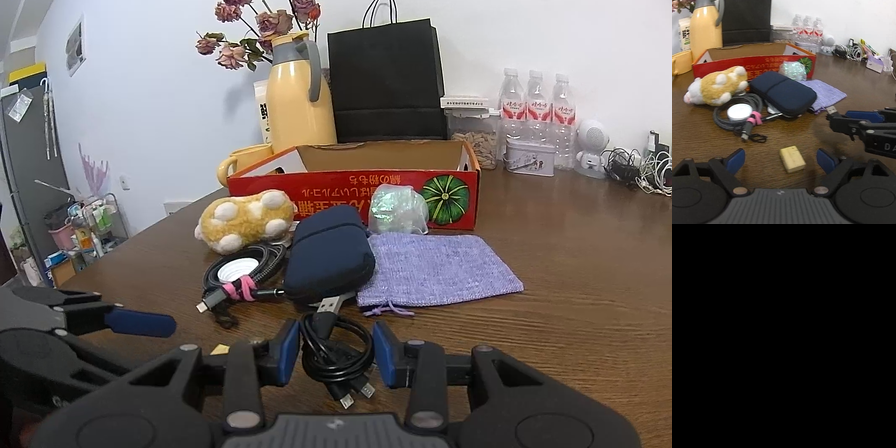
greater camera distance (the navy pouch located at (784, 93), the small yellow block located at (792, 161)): the navy pouch
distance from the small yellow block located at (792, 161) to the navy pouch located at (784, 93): 12 cm
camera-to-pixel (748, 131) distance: 18 cm
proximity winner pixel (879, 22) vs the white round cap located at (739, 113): the white round cap located at (739, 113)
